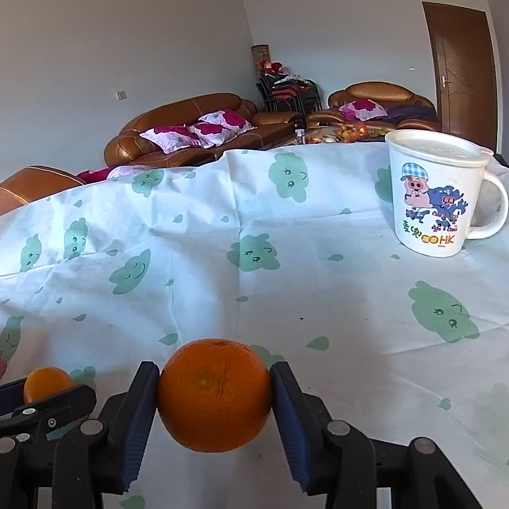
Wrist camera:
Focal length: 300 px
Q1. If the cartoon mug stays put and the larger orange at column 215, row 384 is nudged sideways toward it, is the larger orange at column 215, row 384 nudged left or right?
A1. right

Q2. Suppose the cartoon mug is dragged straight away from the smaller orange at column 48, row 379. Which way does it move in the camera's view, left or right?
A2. right

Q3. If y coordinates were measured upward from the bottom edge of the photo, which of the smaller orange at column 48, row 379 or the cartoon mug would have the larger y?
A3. the cartoon mug

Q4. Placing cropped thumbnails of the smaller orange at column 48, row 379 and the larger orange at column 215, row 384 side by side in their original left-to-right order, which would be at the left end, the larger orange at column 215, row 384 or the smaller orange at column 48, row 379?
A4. the smaller orange

